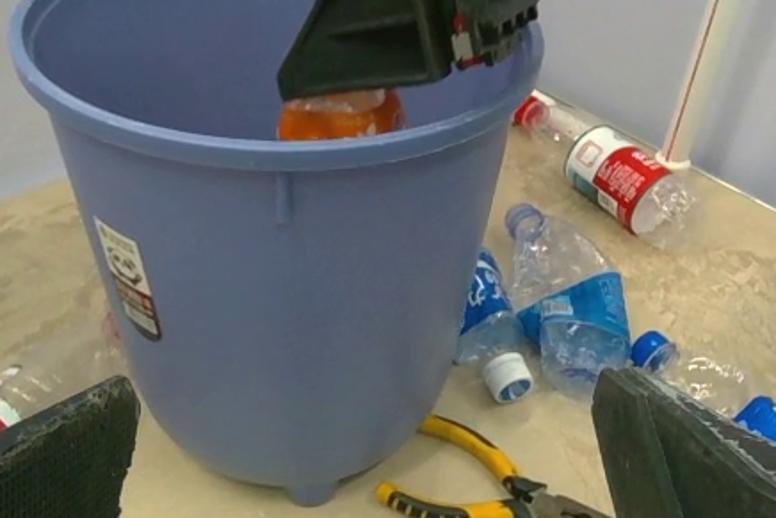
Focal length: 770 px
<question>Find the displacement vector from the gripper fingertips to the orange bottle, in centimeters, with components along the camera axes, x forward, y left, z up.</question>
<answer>(19.5, 1.7, 8.8)</answer>
